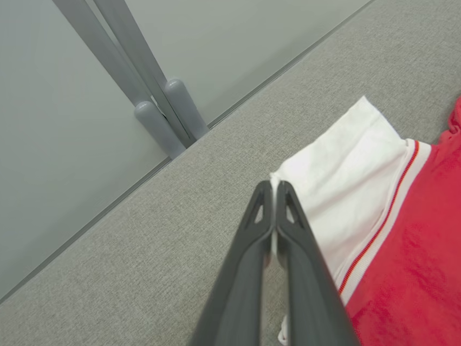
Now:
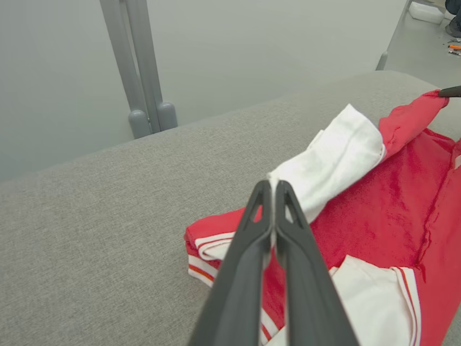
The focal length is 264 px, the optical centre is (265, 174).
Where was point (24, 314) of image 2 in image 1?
out of view
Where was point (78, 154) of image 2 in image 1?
[95, 174]
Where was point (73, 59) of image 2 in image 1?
[37, 69]
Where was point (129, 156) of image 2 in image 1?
[167, 222]
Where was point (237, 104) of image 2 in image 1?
[255, 52]
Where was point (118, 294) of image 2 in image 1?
out of view
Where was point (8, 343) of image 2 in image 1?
out of view
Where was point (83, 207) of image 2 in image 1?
[139, 339]
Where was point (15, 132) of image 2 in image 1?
[14, 178]
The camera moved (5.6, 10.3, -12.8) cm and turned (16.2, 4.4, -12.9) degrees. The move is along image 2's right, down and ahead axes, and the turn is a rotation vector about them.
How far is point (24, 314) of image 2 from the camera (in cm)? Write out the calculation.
In image 1: out of view, so can't triangulate
Depth by eye ≈ 19.0 cm
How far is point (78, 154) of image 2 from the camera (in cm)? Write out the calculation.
In image 1: (95, 174)
Lens distortion: small
Corrected for the turn = (95, 174) rotated by (-16.2, -4.4, 12.9) degrees = (57, 208)
Parallax in y = 208 − 154 = 54 px
Pixels from centre = 208 − 174 = 34 px
Depth = (focal length × move down − pixels from centre × move ahead) ÷ parallax = (264 × 10.3 − 34 × (-12.8)) ÷ 54 = (2719.2 − (-435.2)) ÷ 54 = 3154.4 ÷ 54 = 58.4 cm
